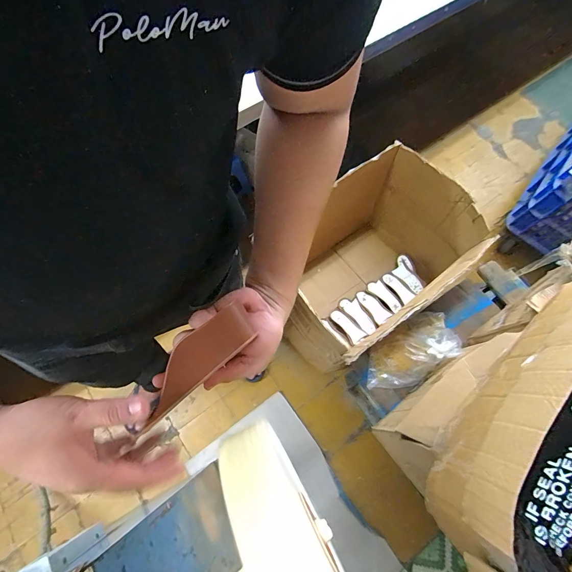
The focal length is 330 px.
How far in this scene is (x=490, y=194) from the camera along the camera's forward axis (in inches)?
63.08

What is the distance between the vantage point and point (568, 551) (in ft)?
0.869

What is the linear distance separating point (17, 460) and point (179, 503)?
0.602m

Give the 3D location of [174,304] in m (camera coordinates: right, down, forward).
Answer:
(-0.165, 0.028, 0.482)

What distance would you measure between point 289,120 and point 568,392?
0.437 meters

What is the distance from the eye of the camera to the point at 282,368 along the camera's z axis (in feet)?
4.378

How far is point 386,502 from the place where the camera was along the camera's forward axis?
1.184 m

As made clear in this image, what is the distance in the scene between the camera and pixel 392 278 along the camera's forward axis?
139.4 centimetres

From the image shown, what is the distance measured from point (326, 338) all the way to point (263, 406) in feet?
1.649

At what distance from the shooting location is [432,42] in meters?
1.315

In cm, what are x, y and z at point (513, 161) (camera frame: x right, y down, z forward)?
(114.3, -62.9, 164.1)

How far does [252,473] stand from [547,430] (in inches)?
12.42

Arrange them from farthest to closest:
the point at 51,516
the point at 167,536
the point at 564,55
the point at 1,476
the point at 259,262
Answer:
the point at 564,55 → the point at 1,476 → the point at 51,516 → the point at 167,536 → the point at 259,262

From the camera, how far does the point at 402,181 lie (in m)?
1.157

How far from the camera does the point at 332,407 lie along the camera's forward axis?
1209 millimetres

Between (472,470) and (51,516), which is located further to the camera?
(51,516)

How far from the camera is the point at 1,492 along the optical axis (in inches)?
46.59

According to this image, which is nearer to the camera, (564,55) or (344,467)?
(344,467)

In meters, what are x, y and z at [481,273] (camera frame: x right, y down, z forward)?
(0.699, -0.045, 1.167)

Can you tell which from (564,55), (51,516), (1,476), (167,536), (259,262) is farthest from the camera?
(564,55)

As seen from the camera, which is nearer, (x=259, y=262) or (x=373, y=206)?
(x=259, y=262)

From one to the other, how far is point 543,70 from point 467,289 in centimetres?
141.3

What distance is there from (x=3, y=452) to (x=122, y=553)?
0.335 metres
